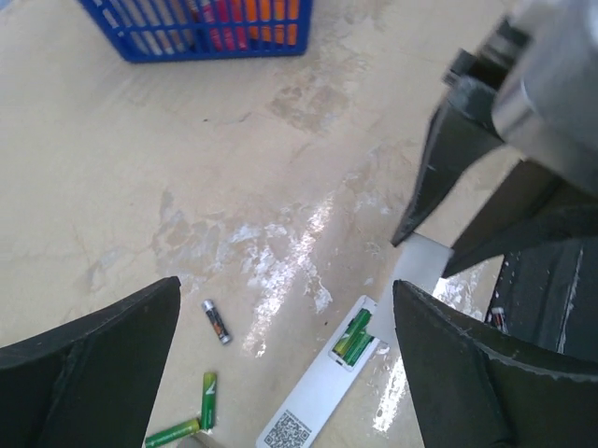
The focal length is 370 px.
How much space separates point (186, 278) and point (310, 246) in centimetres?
12.2

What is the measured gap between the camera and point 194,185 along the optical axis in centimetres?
38.4

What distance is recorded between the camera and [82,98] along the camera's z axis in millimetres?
430

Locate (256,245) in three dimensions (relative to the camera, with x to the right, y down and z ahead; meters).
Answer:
(-0.048, 0.018, 0.358)

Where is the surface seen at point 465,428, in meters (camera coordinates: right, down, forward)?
(0.037, 0.046, 0.082)

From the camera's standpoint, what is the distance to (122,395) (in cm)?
10.0

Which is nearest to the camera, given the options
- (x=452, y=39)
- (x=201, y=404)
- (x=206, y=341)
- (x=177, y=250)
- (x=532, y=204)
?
(x=532, y=204)

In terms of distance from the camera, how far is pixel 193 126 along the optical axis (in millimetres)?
413

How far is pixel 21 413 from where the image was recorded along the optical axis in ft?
0.212

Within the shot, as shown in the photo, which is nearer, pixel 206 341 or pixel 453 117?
pixel 453 117

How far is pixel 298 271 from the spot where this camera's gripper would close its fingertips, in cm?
20.1

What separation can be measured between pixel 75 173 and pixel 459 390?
0.429 m

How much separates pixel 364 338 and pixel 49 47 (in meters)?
0.523

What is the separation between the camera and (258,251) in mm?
355

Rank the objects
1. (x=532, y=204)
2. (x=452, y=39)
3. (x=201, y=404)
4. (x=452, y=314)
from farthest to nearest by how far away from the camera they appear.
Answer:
(x=452, y=39), (x=201, y=404), (x=532, y=204), (x=452, y=314)

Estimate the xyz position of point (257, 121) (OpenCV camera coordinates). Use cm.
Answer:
(-5.4, -12.0, 41.6)

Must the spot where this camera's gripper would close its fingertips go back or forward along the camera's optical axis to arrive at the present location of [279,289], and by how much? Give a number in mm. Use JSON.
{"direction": "forward", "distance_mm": 193}

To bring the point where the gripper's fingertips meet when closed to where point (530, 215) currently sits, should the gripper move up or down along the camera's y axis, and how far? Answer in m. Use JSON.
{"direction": "up", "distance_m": 0.029}

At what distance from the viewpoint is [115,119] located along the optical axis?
0.418 m

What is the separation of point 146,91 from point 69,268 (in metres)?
0.222

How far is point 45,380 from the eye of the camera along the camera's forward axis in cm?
7.0

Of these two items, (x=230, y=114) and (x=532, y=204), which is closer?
(x=532, y=204)

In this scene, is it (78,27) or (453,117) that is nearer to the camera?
(453,117)

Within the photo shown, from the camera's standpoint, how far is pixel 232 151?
400 millimetres

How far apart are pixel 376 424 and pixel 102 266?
0.288 m

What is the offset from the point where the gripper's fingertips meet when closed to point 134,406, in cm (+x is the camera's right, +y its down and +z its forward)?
(-4.3, 2.9, -4.1)

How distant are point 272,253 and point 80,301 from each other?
18.4cm
